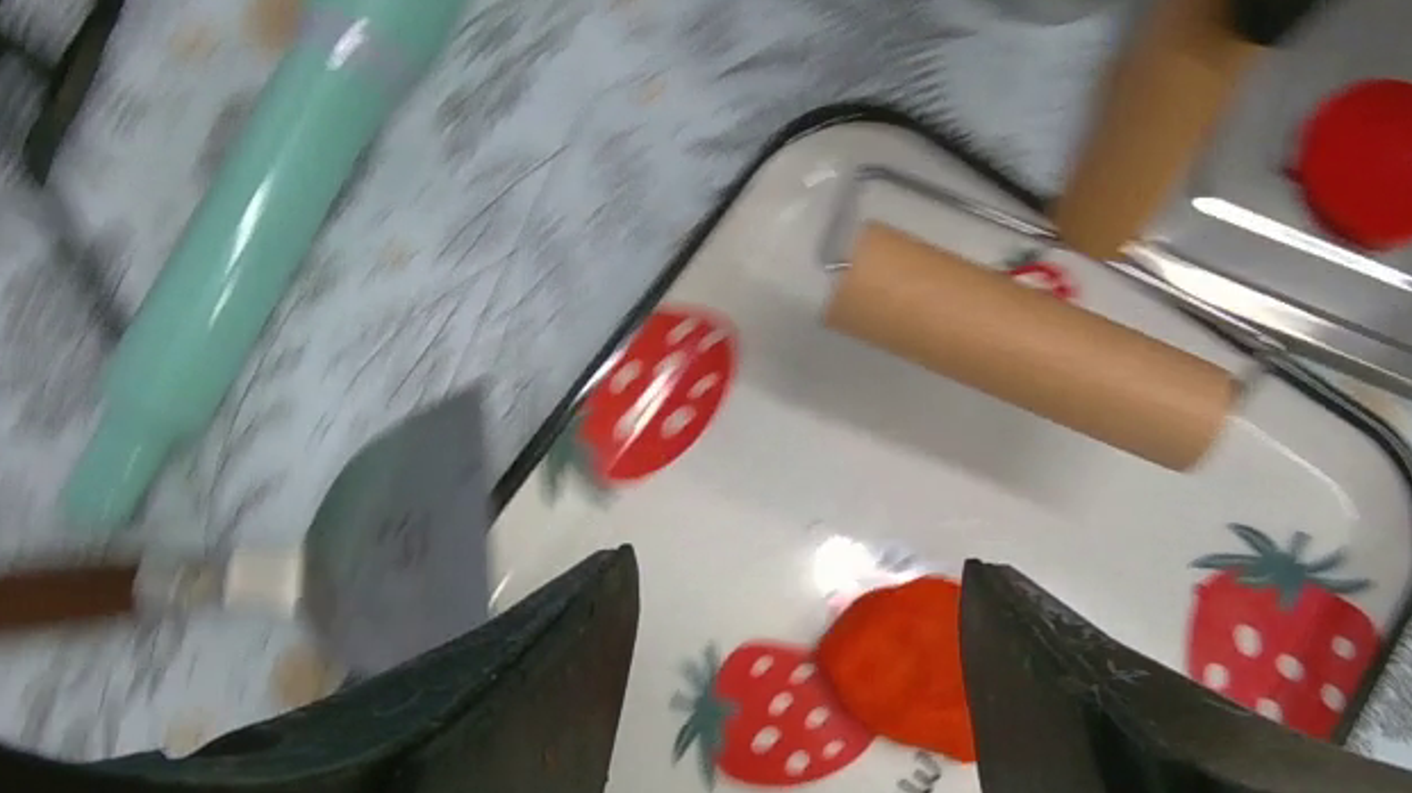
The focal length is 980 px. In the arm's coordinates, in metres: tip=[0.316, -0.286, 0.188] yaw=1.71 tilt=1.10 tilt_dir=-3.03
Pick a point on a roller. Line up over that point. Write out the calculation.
Roller: pixel (922, 303)
Going straight down, the gripper lands at: (765, 638)
Error right in the image ≈ 0.036 m
Error up in the image ≈ 0.077 m
Image right, in the arm's axes = (cos(yaw), sin(yaw)) = (cos(1.71), sin(1.71)) = (-0.139, 0.990)
Image up, in the arm's axes = (-sin(yaw), cos(yaw)) = (-0.990, -0.139)
Move = error right × image right + error up × image up = 0.036 × (-0.139, 0.990) + 0.077 × (-0.990, -0.139) = (-0.081, 0.025) m
New position = tip + move = (0.316, -0.286) + (-0.081, 0.025) = (0.235, -0.261) m
Length of the move = √((-0.081)² + 0.025²) = 0.085 m
Already lined up (within 0.02 m)? 0.085 ≥ 0.02, so no
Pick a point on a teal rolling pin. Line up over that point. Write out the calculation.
Teal rolling pin: pixel (339, 89)
Going straight down, the gripper lands at: (765, 638)
Error right in the image ≈ -0.140 m
Error up in the image ≈ 0.173 m
Image right, in the arm's axes = (cos(yaw), sin(yaw)) = (cos(1.71), sin(1.71)) = (-0.139, 0.990)
Image up, in the arm's axes = (-sin(yaw), cos(yaw)) = (-0.990, -0.139)
Move = error right × image right + error up × image up = -0.140 × (-0.139, 0.990) + 0.173 × (-0.990, -0.139) = (-0.152, -0.163) m
New position = tip + move = (0.316, -0.286) + (-0.152, -0.163) = (0.164, -0.449) m
Length of the move = √((-0.152)² + (-0.163)²) = 0.223 m
Already lined up (within 0.02 m)? 0.223 ≥ 0.02, so no
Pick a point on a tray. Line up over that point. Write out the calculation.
Tray: pixel (828, 473)
Going straight down, the gripper lands at: (765, 638)
Error right in the image ≈ 0.021 m
Error up in the image ≈ 0.054 m
Image right, in the arm's axes = (cos(yaw), sin(yaw)) = (cos(1.71), sin(1.71)) = (-0.139, 0.990)
Image up, in the arm's axes = (-sin(yaw), cos(yaw)) = (-0.990, -0.139)
Move = error right × image right + error up × image up = 0.021 × (-0.139, 0.990) + 0.054 × (-0.990, -0.139) = (-0.056, 0.013) m
New position = tip + move = (0.316, -0.286) + (-0.056, 0.013) = (0.260, -0.273) m
Length of the move = √((-0.056)² + 0.013²) = 0.057 m
Already lined up (within 0.02 m)? 0.057 ≥ 0.02, so no
